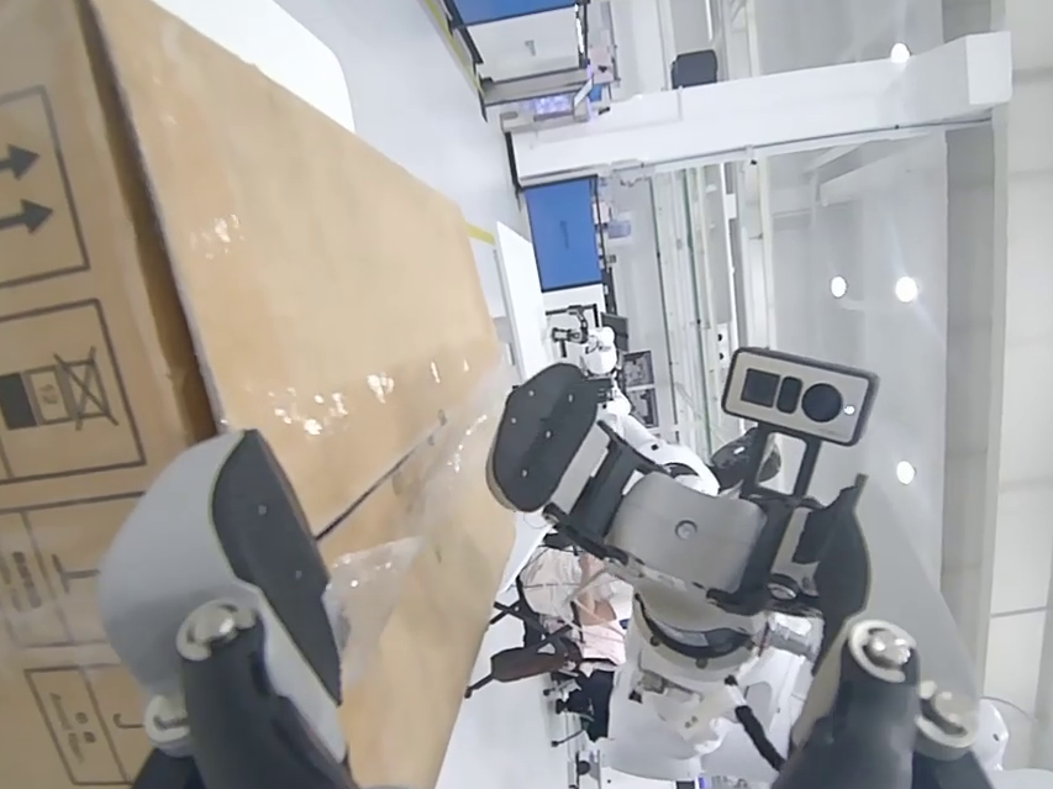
**What is the maximum extent of the heavy white beam at (952, 83)? In m, please. No need to be exact.**
3.9 metres.

**What is the Euclidean distance between the heavy white beam at (952, 83) and the cardboard box at (52, 241)? In m, please. No need to be exact.**
5.1 metres.

**Does the width of the heavy white beam at (952, 83) exceed 1 metre?**
No.

**Which has the lower depth value, the cardboard box at (52, 241) or the heavy white beam at (952, 83)?**
The cardboard box.

